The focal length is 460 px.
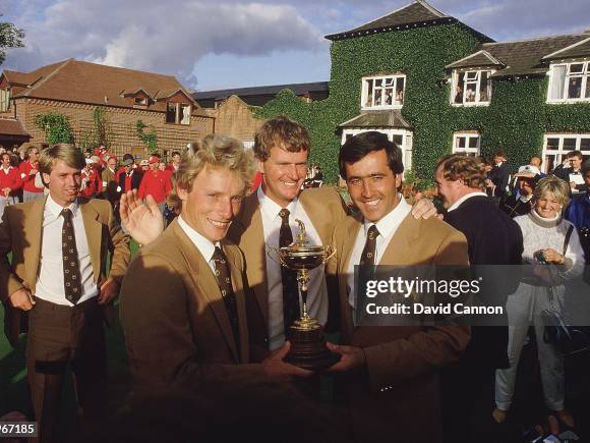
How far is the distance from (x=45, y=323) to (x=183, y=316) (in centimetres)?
208

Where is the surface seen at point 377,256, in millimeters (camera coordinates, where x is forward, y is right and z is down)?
(2435, 444, 185)

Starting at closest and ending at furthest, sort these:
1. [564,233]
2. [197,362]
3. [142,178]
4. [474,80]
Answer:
[197,362] → [564,233] → [142,178] → [474,80]

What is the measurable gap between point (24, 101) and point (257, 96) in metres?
21.1

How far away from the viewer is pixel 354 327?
2.46m

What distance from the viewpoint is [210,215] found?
2089 mm

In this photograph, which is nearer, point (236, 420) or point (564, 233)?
point (236, 420)

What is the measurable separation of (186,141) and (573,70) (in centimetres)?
2851

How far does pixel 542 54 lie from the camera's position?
2197cm

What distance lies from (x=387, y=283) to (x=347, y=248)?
38 cm

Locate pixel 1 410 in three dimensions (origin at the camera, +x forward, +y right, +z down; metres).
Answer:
(3.93, -2.52, 1.62)

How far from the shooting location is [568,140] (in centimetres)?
2130

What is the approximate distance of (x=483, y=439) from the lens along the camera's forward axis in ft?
12.7

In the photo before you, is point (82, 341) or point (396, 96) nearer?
point (82, 341)

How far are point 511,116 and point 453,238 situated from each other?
74.2 ft

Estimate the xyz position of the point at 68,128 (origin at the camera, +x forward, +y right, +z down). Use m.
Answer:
(32.26, -15.97, -6.53)

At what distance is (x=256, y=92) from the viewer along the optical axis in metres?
47.1

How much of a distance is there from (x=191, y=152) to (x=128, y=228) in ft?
2.46

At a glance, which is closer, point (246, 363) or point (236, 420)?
point (236, 420)

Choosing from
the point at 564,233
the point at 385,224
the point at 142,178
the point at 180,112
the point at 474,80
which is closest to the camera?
the point at 385,224

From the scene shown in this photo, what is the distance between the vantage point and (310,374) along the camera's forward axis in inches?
74.0

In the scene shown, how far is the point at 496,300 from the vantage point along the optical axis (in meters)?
3.65

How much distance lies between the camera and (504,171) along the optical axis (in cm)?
1244
